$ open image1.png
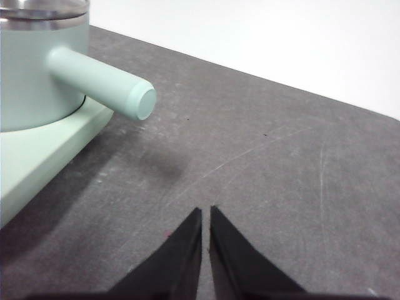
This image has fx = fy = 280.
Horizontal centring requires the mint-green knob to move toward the right.
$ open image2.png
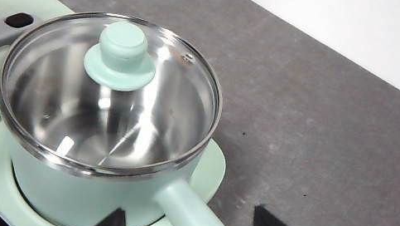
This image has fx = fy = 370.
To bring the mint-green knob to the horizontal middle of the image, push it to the right.
